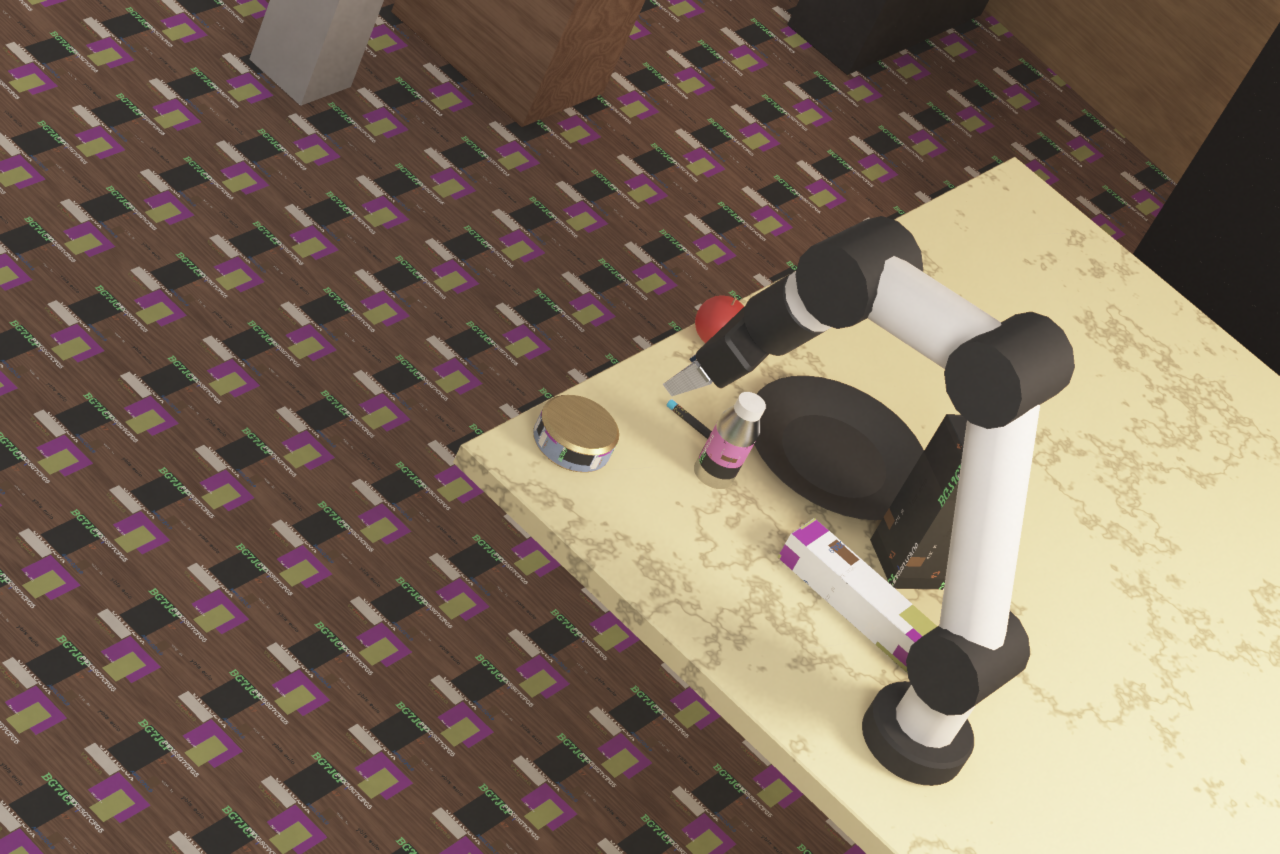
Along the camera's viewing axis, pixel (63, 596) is 378 centimetres out.
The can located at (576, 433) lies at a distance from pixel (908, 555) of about 37 centimetres.
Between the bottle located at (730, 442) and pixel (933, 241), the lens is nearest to the bottle located at (730, 442).
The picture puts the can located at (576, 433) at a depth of 303 centimetres.
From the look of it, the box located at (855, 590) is 301 centimetres from the camera.
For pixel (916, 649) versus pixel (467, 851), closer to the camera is pixel (916, 649).
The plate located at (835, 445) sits 321 centimetres from the camera.
